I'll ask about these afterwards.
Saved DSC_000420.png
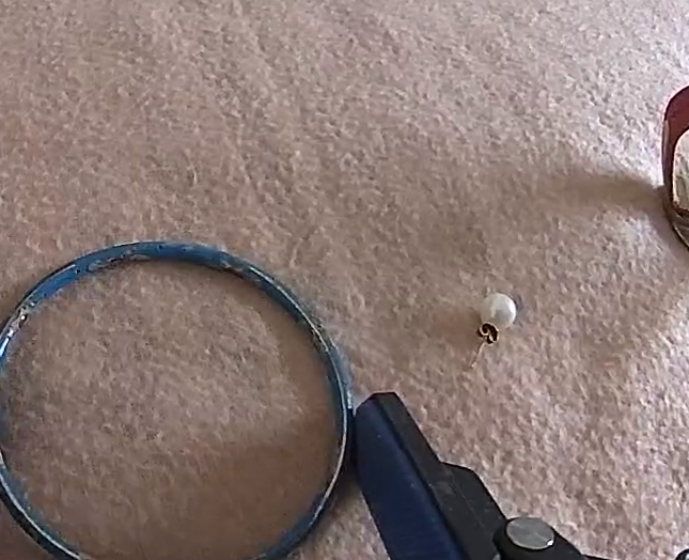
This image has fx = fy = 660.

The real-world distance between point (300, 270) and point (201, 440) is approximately 42 millimetres.
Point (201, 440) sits 116 millimetres from the camera.
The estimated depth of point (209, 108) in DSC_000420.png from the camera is 155 millimetres.
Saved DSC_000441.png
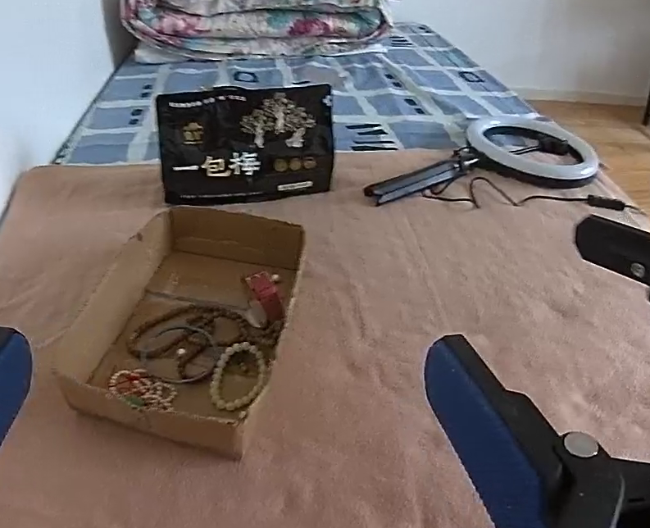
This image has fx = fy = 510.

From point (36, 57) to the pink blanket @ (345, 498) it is 793 millimetres.
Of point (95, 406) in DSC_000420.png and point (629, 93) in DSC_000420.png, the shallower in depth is point (95, 406) in DSC_000420.png.
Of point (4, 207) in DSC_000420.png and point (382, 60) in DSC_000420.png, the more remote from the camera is point (382, 60) in DSC_000420.png.
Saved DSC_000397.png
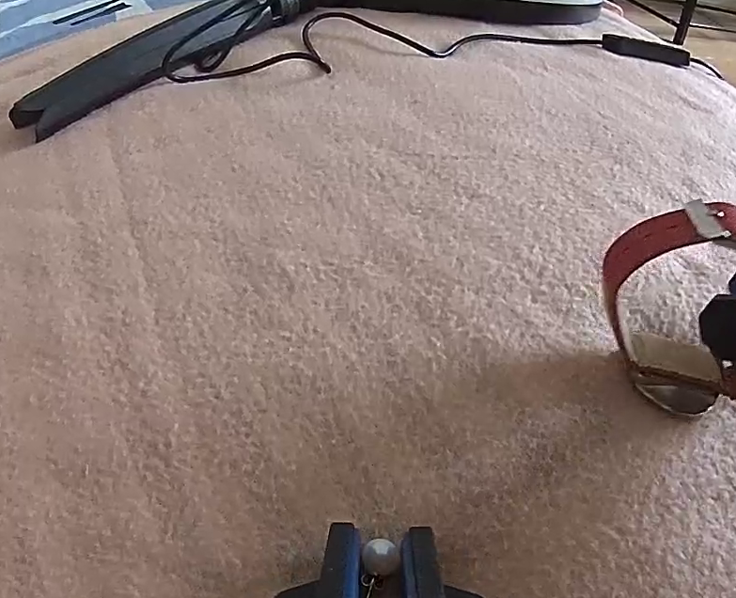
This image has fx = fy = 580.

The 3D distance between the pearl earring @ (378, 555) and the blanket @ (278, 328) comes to 71 millimetres.
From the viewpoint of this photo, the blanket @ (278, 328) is 159 millimetres away.
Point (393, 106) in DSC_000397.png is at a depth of 257 millimetres.
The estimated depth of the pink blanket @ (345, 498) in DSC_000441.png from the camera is 365 millimetres.
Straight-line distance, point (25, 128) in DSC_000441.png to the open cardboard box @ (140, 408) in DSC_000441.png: 566 millimetres.
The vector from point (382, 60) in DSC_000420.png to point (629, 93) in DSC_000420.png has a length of 98 millimetres.
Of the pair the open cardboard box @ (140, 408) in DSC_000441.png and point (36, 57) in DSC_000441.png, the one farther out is point (36, 57) in DSC_000441.png.
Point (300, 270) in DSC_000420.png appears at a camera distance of 140 millimetres.
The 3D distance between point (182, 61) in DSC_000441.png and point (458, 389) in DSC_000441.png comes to 1277 millimetres.
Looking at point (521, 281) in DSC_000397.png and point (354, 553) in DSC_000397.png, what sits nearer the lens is point (354, 553) in DSC_000397.png.
